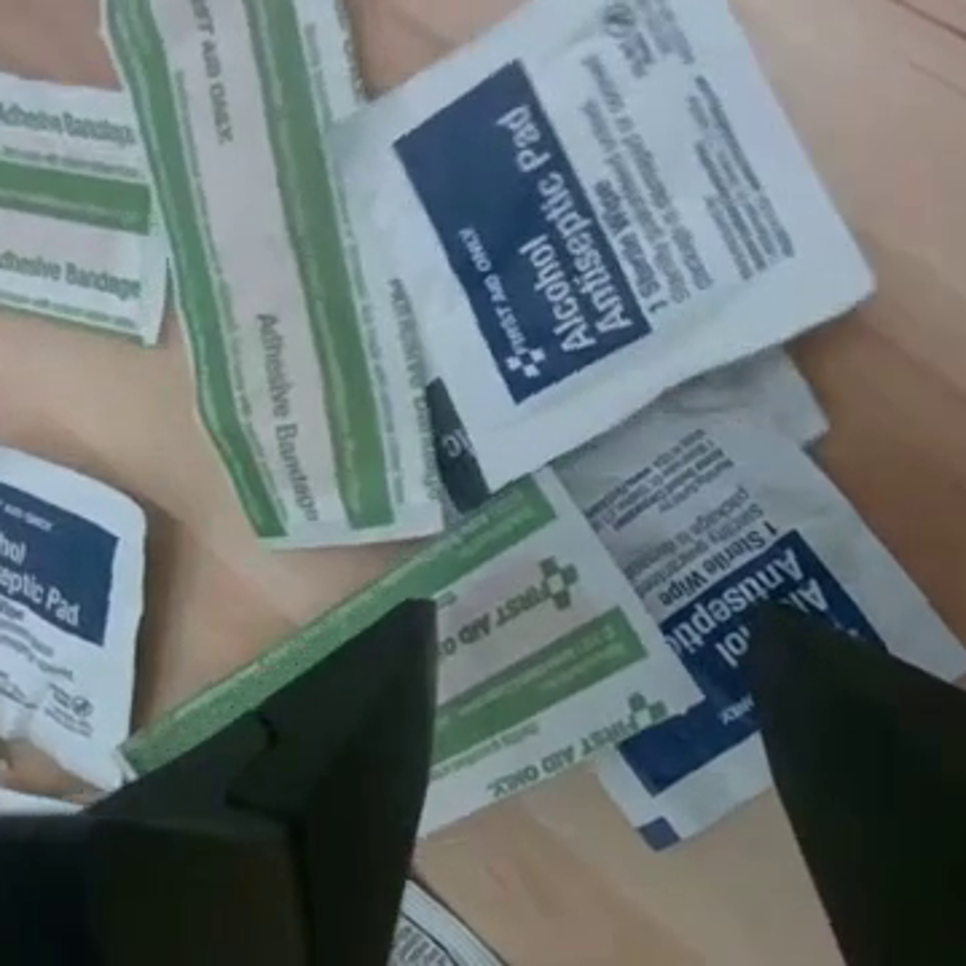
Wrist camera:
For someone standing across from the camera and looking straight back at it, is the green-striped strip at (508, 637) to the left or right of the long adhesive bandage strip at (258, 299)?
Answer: left
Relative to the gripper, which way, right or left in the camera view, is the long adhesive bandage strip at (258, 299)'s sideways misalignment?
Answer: left
